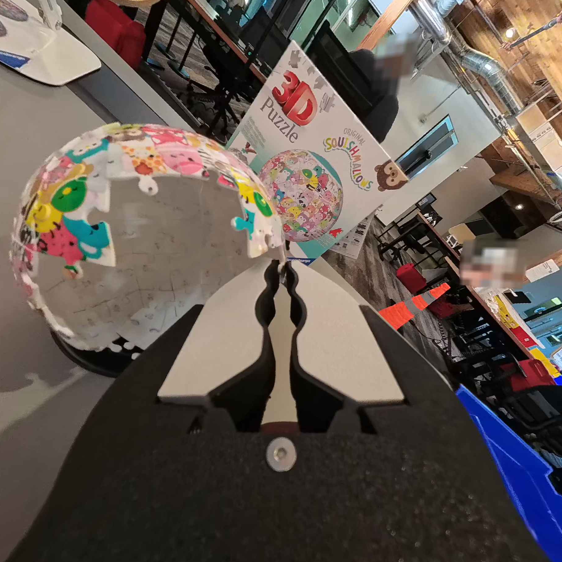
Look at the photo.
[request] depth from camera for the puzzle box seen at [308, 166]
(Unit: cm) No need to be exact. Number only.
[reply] 31
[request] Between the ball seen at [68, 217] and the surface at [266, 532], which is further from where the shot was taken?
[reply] ball seen at [68, 217]
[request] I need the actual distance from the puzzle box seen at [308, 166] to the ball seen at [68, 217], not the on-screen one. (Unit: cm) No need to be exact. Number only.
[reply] 27
